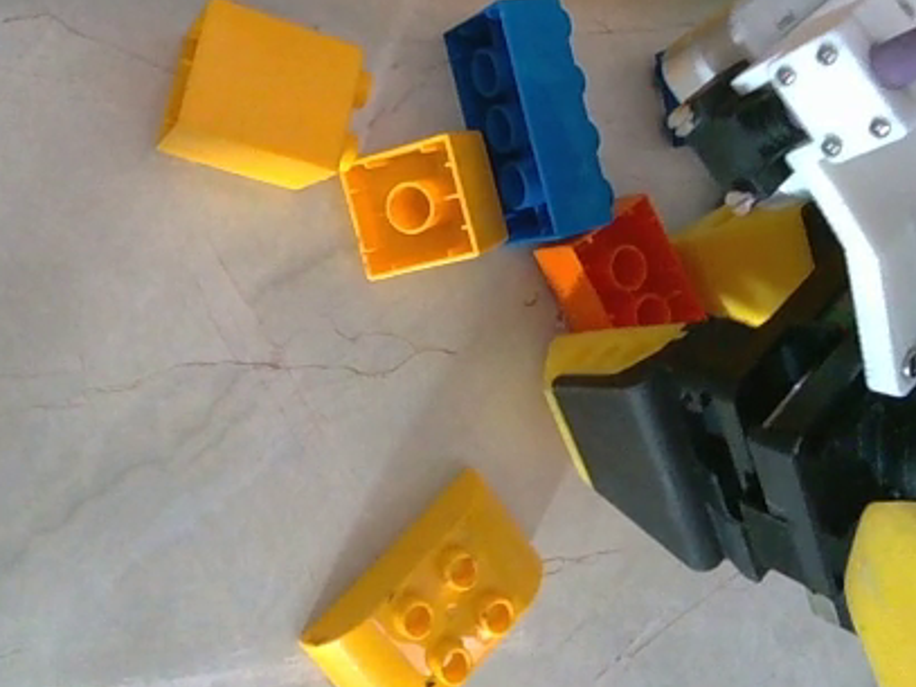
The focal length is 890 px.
Counting sideways only, which of the large yellow brick @ 262,93 or the sloped yellow brick @ 426,602 sits farther from the right side of the frame? Answer: the large yellow brick
If you sort the sloped yellow brick @ 426,602 and the large yellow brick @ 262,93 by negative x ascending, which is at index 0, the large yellow brick @ 262,93 or the sloped yellow brick @ 426,602? Answer: the sloped yellow brick
Reading the picture downward from its upper edge, which comes last, the small yellow brick @ 419,206 or the large yellow brick @ 262,93? Answer: the small yellow brick
